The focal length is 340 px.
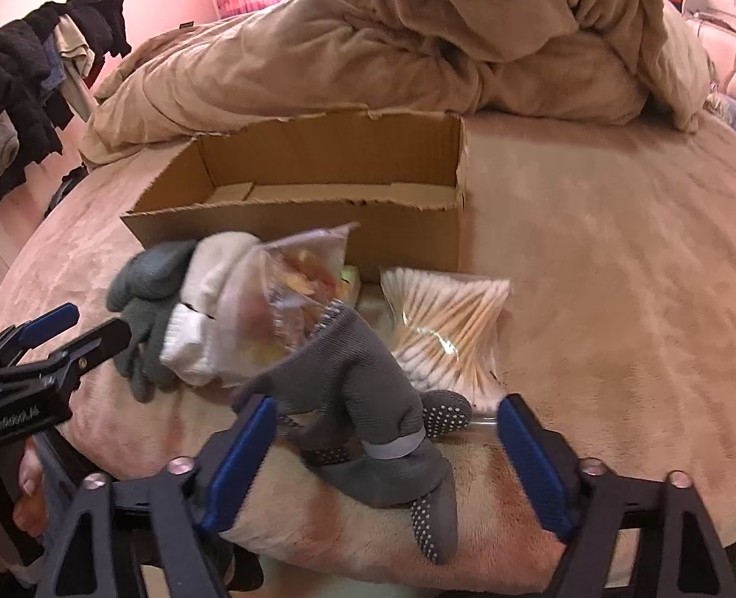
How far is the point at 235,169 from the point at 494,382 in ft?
0.977

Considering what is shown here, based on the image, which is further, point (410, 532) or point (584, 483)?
point (410, 532)

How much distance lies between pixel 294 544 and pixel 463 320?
15.0 cm

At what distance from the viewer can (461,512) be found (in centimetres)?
13.4

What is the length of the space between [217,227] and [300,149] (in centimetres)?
12.0

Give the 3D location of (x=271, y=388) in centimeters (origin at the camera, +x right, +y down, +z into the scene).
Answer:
(-3.9, 3.6, 12.9)

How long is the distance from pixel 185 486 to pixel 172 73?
2.196 ft

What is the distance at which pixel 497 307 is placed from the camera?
165mm

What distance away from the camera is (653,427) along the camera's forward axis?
0.126 m

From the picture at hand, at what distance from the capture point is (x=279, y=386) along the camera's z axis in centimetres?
12.7

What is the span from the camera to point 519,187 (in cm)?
26.7

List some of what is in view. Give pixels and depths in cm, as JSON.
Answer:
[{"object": "empty box", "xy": [304, 172], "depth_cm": 29.3}, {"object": "glove", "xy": [359, 385], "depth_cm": 12.7}]

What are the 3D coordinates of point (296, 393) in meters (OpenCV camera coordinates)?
(-0.028, 0.037, 0.127)

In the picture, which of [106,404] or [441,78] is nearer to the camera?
[106,404]

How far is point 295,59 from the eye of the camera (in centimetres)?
35.2

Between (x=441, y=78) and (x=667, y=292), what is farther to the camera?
(x=441, y=78)

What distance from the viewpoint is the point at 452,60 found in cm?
35.8

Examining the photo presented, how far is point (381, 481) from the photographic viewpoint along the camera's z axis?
0.133 metres
